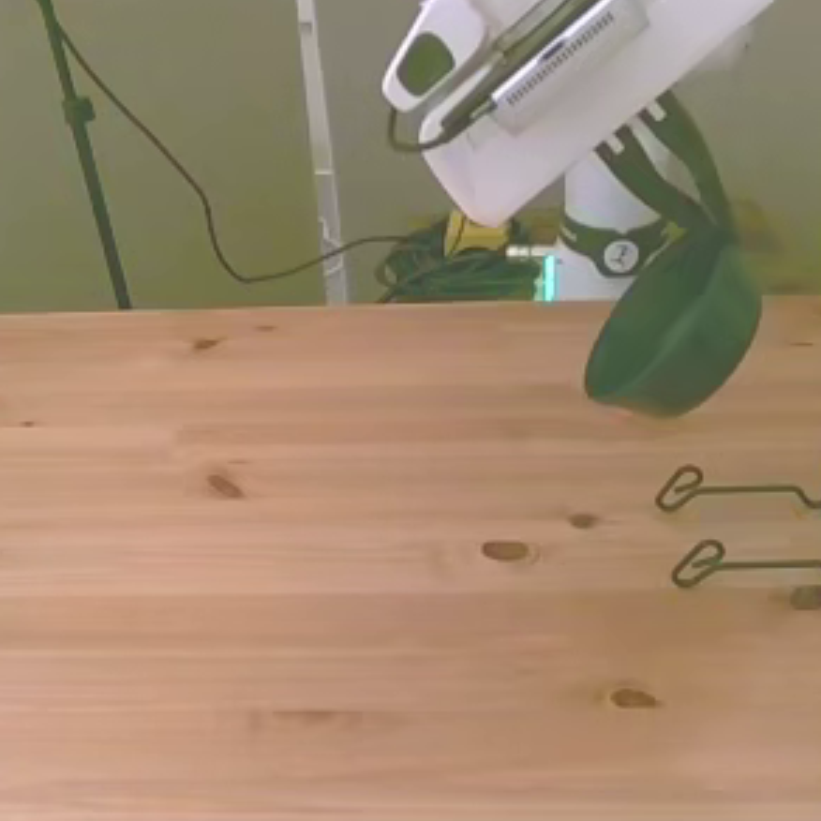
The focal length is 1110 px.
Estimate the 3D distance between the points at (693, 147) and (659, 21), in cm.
7.0
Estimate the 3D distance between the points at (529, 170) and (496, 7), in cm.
9.2
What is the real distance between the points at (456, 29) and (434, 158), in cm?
7.2
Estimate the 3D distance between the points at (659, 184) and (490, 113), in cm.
9.9
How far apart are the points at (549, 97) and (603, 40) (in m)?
0.039
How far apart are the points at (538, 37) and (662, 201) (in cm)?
11.4
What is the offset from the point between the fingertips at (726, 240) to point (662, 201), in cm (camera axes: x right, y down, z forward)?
-4.0, -1.9, -1.9
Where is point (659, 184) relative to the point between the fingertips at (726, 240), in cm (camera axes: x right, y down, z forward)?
-4.2, -2.7, -2.3
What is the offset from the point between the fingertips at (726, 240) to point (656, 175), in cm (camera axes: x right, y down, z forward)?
-4.4, -3.2, -2.5
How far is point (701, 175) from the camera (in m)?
0.595
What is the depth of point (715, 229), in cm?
61.5
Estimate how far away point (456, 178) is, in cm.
59.7
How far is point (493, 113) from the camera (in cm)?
58.4
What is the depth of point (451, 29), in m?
0.546
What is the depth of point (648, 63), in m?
0.563
